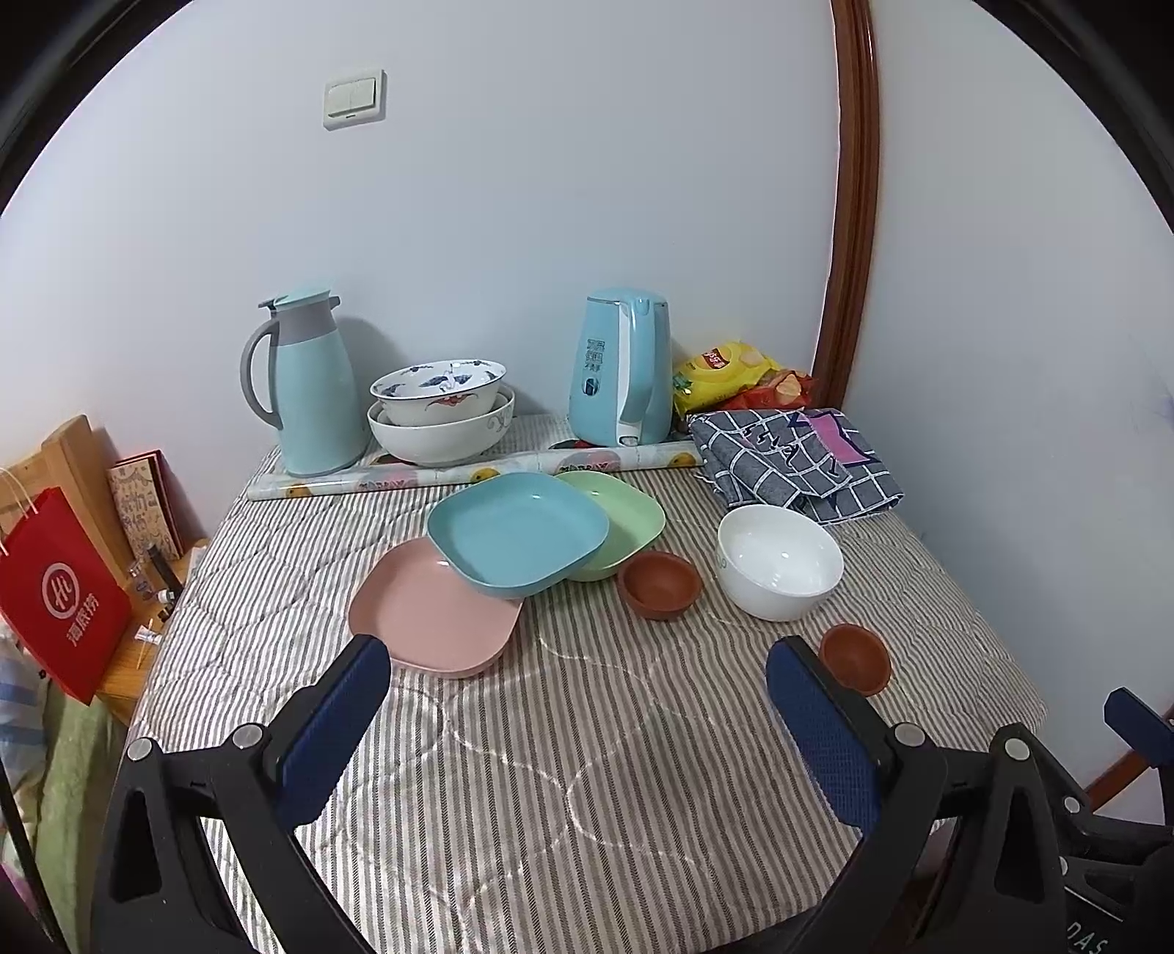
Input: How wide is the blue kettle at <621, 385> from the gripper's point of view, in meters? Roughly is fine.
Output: Something like 0.13 meters.
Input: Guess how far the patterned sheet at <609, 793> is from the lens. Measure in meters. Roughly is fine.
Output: 0.25 meters from the camera.
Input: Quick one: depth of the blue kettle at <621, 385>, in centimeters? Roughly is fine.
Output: I'd estimate 54 centimeters.
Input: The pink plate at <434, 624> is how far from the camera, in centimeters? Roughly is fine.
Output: 36 centimeters from the camera.
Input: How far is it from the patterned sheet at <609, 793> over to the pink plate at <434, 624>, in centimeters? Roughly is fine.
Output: Around 20 centimeters, point to point.
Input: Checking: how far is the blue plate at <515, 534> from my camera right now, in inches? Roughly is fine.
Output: 16 inches.
